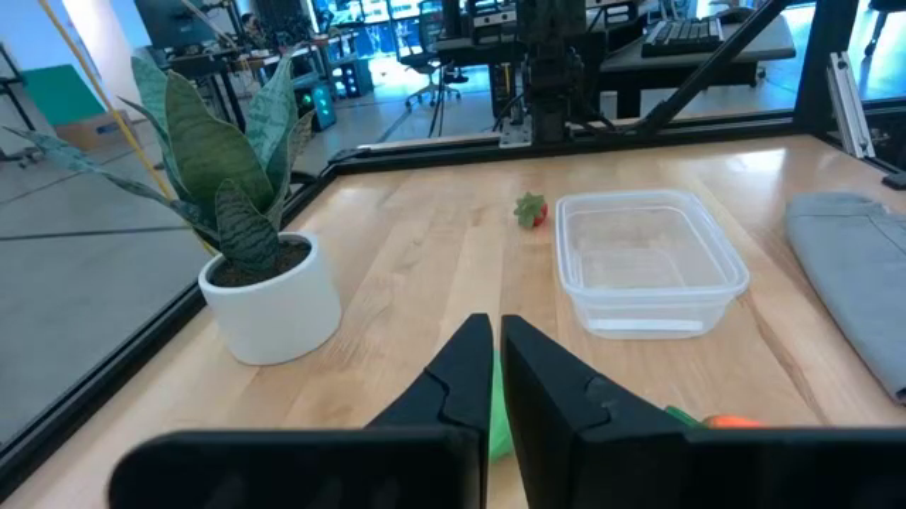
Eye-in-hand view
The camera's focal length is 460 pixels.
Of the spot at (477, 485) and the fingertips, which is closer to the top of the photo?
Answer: the fingertips
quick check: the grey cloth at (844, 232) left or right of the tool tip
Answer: right
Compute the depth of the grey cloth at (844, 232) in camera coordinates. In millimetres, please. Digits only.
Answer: 390
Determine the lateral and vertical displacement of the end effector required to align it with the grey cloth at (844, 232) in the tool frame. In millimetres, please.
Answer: 323 right and 56 down
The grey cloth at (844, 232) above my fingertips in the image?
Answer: yes
